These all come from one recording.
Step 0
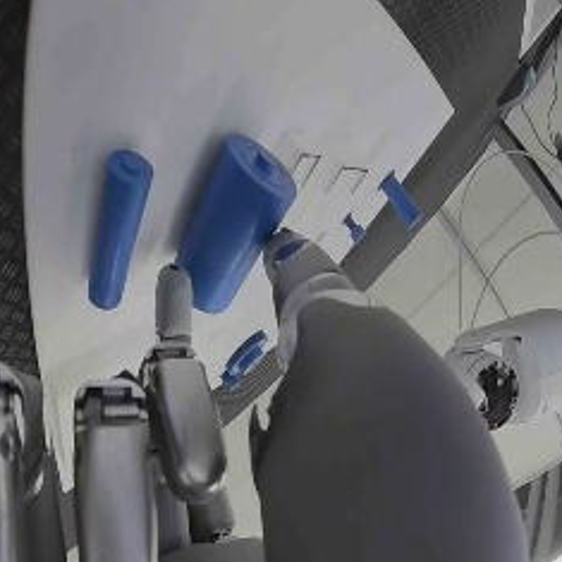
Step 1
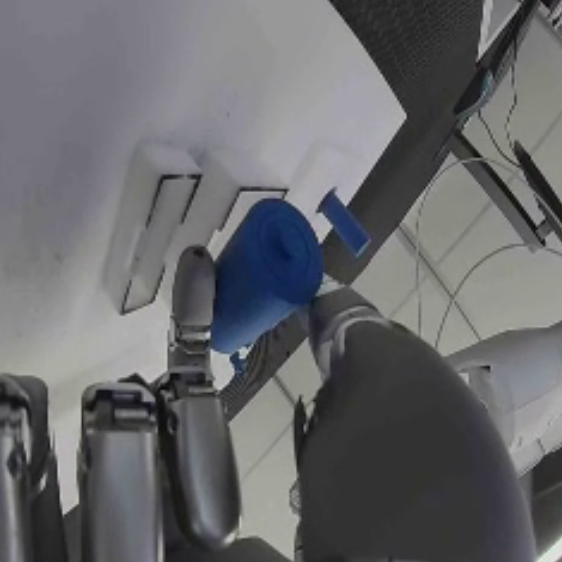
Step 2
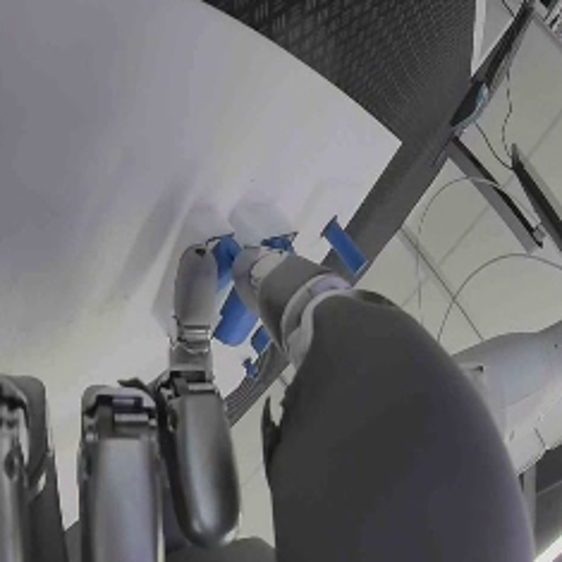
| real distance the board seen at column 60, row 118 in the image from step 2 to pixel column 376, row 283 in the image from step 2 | 2.000 metres |
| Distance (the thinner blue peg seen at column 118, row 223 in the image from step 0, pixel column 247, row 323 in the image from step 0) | 0.246 metres |
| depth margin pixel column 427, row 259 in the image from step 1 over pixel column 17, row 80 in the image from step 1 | 1.705 metres |
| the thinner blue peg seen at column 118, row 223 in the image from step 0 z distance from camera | 0.088 metres |
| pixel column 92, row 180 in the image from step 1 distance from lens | 0.084 metres |
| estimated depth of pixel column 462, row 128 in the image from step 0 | 0.473 metres |
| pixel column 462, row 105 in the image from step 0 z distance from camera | 0.374 metres |
